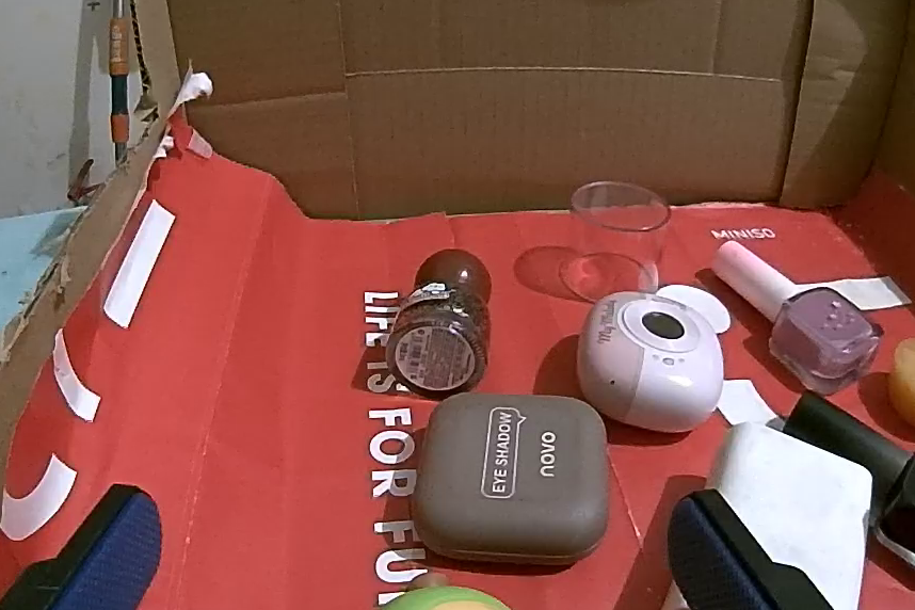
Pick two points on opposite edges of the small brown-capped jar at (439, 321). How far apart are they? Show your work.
True size ≈ 2.9 cm
Opposite edges: (394, 321), (488, 323)
Size in pixels = √((488 − 394)² + (323 − 321)²) = 94 px
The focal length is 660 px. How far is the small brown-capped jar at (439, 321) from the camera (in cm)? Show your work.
Depth = focal length × true size / size in pixels = 660 × 2.9 / 94 = 20.4 cm
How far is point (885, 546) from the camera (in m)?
0.145
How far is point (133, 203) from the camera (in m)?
0.187
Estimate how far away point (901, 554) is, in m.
0.140
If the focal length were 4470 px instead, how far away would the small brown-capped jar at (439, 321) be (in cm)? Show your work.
Depth = focal length × true size / size in pixels = 4470 × 2.9 / 94 = 137.9 cm
